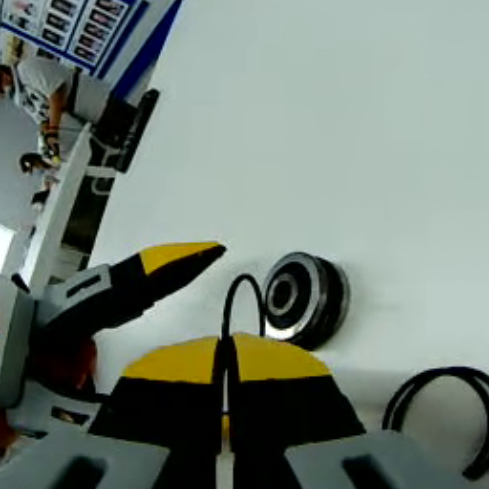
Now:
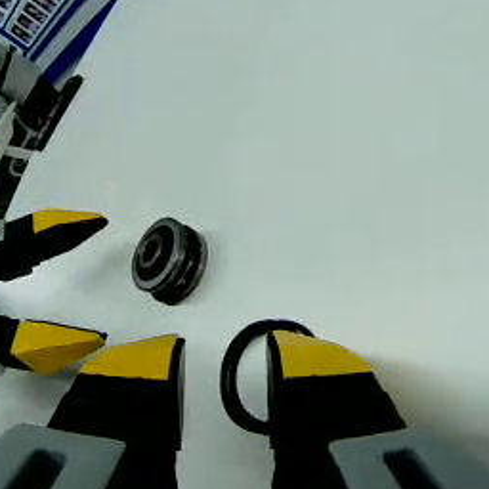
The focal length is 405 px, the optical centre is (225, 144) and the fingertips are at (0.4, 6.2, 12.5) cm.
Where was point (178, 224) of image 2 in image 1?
[311, 258]
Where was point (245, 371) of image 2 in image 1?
[412, 424]
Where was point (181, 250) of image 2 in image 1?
[322, 290]
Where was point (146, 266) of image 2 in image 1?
[279, 313]
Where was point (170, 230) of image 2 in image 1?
[304, 267]
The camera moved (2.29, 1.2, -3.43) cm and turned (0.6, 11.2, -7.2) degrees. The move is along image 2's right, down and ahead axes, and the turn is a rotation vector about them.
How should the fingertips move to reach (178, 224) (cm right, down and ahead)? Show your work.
In image 1: (311, 258)
Lens distortion: too large to triangulate
Depth ≈ 20.1 cm
Right of the camera = (x - centre x) * depth / focal length = (178 - 225) * 20.1 / 405 = -2.3 cm
Down from the camera = (y - centre y) * depth / focal length = (224 - 144) * 20.1 / 405 = 4.0 cm
Offset = (right, down, depth) - fingertips = (-2.3, 4.0, 20.1) - (0.4, 6.2, 12.5) = (-2.7, -2.2, 7.6) cm
Between the fingers? no
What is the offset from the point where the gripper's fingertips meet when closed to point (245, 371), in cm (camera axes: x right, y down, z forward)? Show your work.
In image 1: (412, 424)
Lens distortion: too large to triangulate
Depth ≈ 14.4 cm
Right of the camera ≈ 0.8 cm
Down from the camera ≈ 9.1 cm
Offset = (right, down, depth) - fingertips = (0.8, 9.1, 14.4) - (0.4, 6.2, 12.5) = (0.4, 2.9, 1.9) cm
Between the fingers? no
